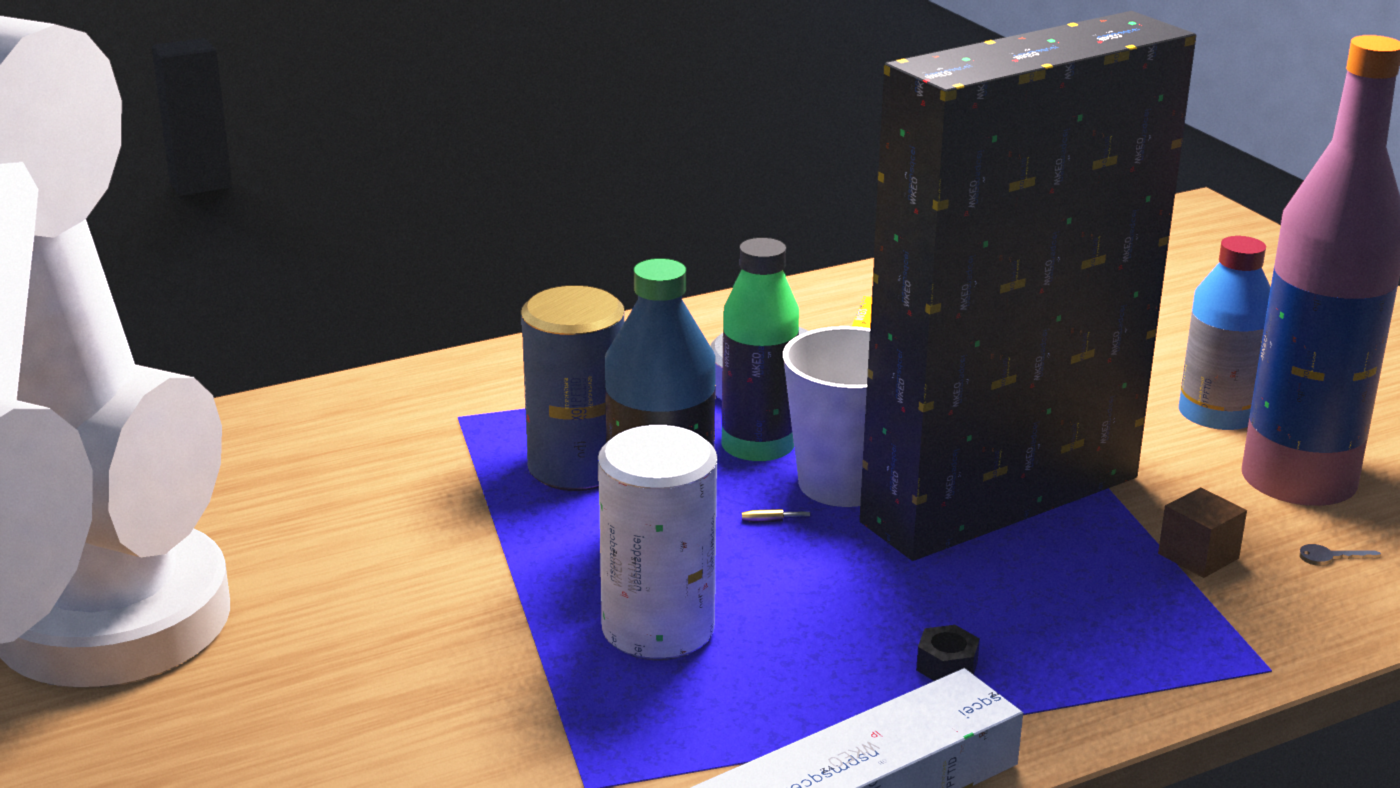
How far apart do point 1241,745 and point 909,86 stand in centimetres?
41.0

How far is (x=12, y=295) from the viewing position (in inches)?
34.01

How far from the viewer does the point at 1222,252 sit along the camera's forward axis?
1309mm

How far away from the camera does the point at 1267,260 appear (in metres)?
1.603

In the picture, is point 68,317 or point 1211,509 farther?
point 1211,509

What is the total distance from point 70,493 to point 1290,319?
2.479 feet

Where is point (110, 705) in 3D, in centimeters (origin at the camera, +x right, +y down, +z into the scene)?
(-32.6, 17.2, 106.3)

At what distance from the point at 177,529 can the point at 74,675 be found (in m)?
0.098

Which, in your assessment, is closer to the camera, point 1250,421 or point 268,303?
point 1250,421

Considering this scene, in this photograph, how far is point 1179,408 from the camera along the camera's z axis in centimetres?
137.1

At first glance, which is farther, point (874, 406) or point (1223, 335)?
point (1223, 335)

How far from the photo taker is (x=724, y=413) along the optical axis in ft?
4.274

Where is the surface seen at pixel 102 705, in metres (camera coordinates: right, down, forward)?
(-0.331, 0.172, 1.063)

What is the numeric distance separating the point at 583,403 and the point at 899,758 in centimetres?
36.1

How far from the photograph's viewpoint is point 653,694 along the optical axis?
3.521 feet

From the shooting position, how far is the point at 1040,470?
1225 mm

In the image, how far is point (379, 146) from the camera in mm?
4278
